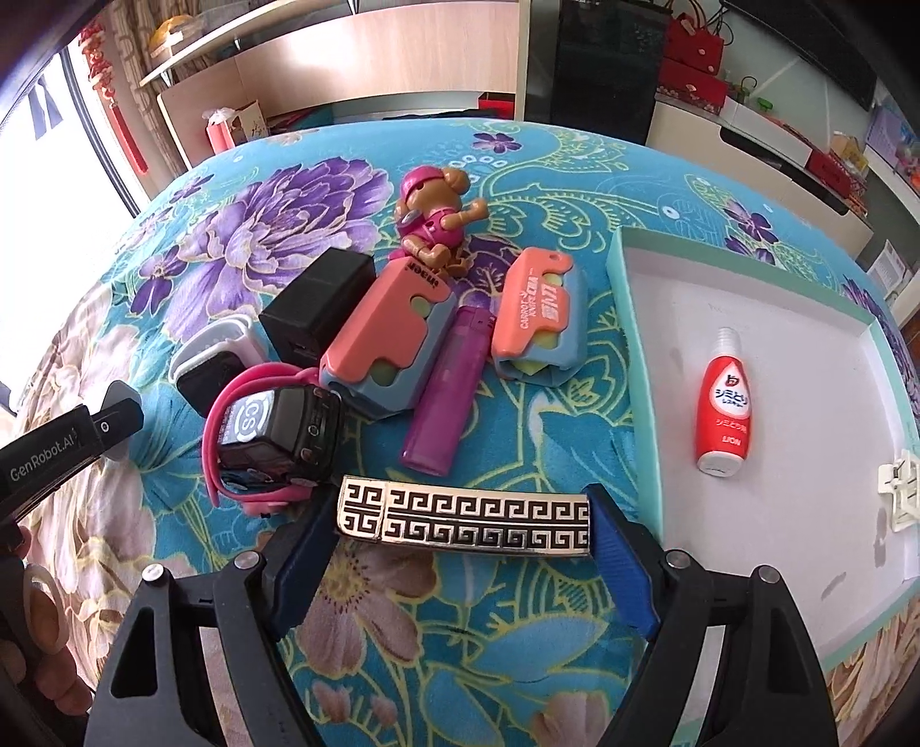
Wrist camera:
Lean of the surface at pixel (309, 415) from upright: 51 degrees
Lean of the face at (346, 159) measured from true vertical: 90 degrees
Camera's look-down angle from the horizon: 60 degrees
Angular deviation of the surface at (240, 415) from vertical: 70 degrees
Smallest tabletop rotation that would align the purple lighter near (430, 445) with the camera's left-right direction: 73 degrees
